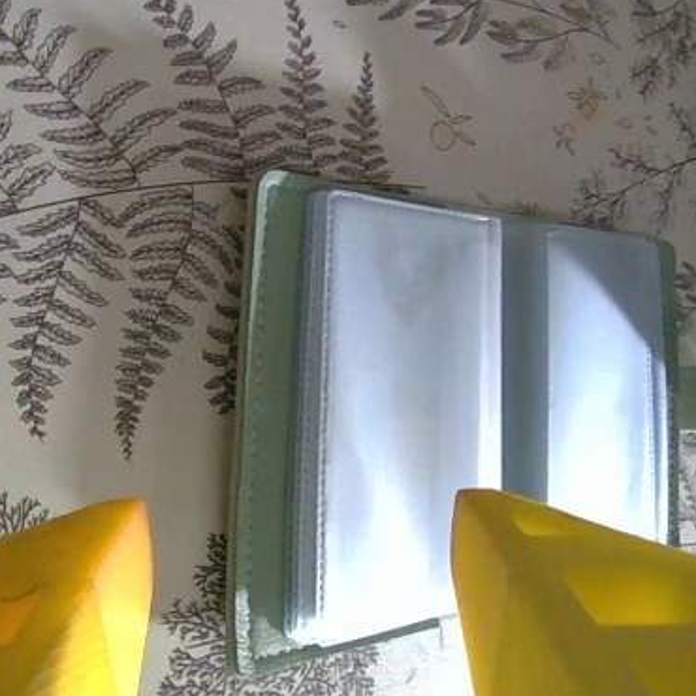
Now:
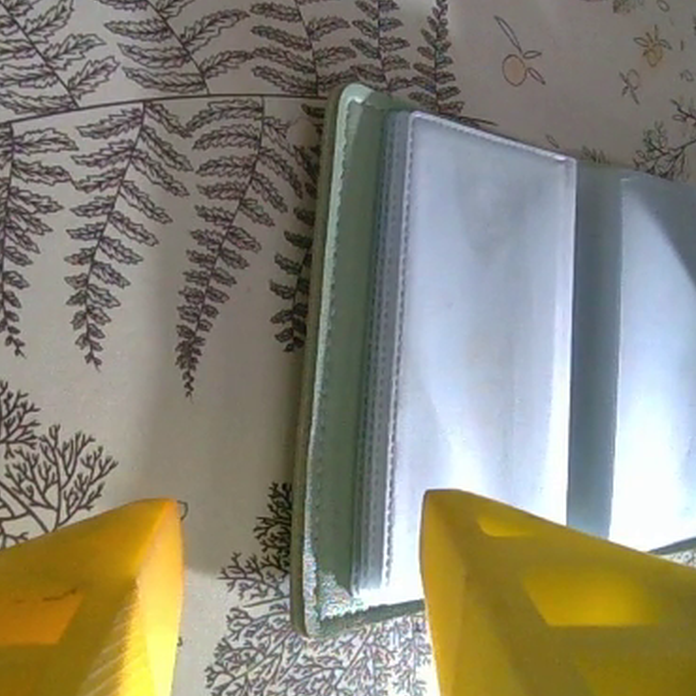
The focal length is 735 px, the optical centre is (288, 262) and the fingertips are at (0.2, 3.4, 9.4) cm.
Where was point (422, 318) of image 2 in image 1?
[346, 380]
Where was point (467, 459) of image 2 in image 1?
[395, 506]
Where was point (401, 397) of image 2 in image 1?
[328, 453]
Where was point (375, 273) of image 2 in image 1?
[299, 341]
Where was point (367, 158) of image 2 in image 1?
[288, 237]
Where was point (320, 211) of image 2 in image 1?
[245, 287]
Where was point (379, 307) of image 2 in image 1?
[303, 372]
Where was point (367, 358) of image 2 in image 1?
[294, 418]
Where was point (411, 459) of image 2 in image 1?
[340, 510]
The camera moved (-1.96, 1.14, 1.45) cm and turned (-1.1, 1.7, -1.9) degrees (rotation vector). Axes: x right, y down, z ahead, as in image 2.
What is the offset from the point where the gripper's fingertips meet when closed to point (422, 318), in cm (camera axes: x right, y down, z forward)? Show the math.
Match in image 1: (346, 380)
Lens distortion: small
Corrected for the turn = (346, 380) rotated by (1.1, -1.7, 1.9) degrees = (320, 367)
Disparity in x = 320 − 422 = -102 px
Pixels from centre = 320 − 288 = 32 px
Depth = (focal length × move right − pixels from centre × move ahead) / disparity = (735 × (-1.96) − 32 × 1.45) / (-102) = (-1440.6 − 46.4) / (-102) = -1487 / (-102) = 14.6 cm
Right of the camera = (x − centre x) × depth / focal length = (422 − 288) × 14.6 / 735 = 2.7 cm
Down from the camera = (y − centre y) × depth / focal length = (318 − 262) × 14.6 / 735 = 1.1 cm
From the fingertips = (right, down, depth) − fingertips = (2.7, 1.1, 14.6) − (0.2, 3.4, 9.4) = (2.5, -2.3, 5.2) cm
Between the fingers? no
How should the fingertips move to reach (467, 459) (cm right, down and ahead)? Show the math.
Match in image 1: (395, 506)
Lens distortion: small
Corrected for the turn = (395, 506) rotated by (1.1, -1.7, 1.9) degrees = (364, 493)
Disparity in x = 364 − 467 = -103 px
Pixels from centre = 364 − 288 = 76 px
Depth = (focal length × move right − pixels from centre × move ahead) / disparity = (735 × (-1.96) − 76 × 1.45) / (-103) = (-1440.6 − 110.2) / (-103) = -1550.8 / (-103) = 15.1 cm
Right of the camera = (x − centre x) × depth / focal length = (467 − 288) × 15.1 / 735 = 3.7 cm
Down from the camera = (y − centre y) × depth / focal length = (459 − 262) × 15.1 / 735 = 4.0 cm
From the fingertips = (right, down, depth) − fingertips = (3.7, 4.0, 15.1) − (0.2, 3.4, 9.4) = (3.5, 0.6, 5.7) cm
Between the fingers? no
